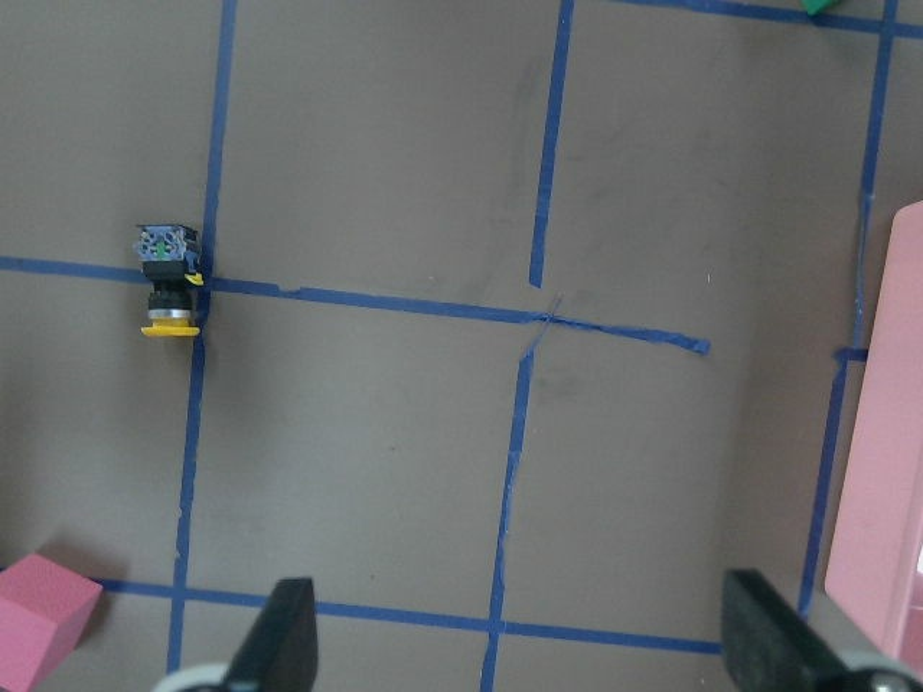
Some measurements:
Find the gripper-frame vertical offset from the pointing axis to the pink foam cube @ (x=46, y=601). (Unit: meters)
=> In the gripper frame, the vertical correction needed to align with the pink foam cube @ (x=46, y=601) is 0.151 m down.
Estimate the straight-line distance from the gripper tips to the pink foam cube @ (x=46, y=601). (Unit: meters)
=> Measured at the fingertips, my distance to the pink foam cube @ (x=46, y=601) is 0.448 m.
